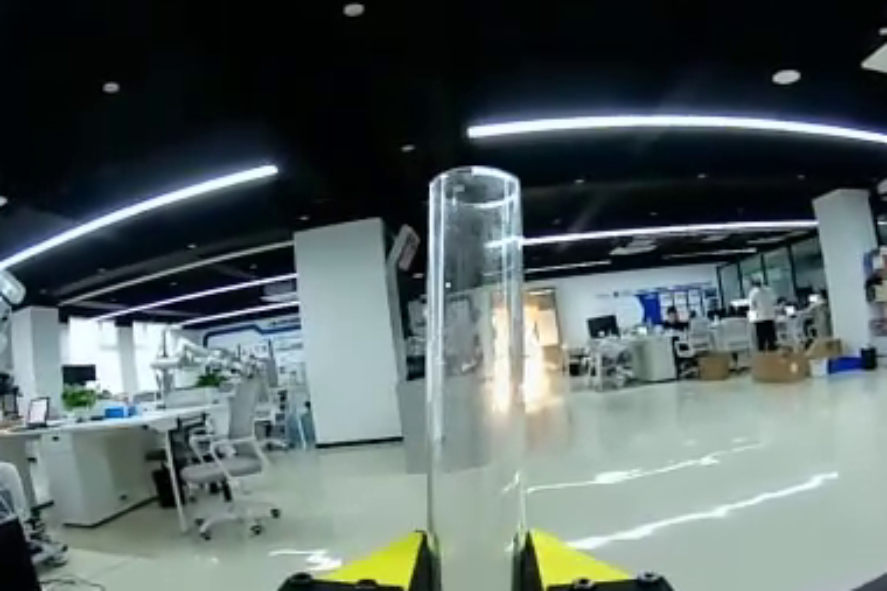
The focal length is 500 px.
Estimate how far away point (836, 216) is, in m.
4.998
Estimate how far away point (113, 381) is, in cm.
503.5
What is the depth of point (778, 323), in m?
5.508
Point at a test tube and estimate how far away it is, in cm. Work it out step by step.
Location: (477, 316)
Edges: (428, 474), (521, 474)
Span in pixels = 521 - 428 = 93 px
True span: about 2.0 cm
Depth = focal length * true span / span in pixels = 500 * 2.0 / 93 = 10.8 cm
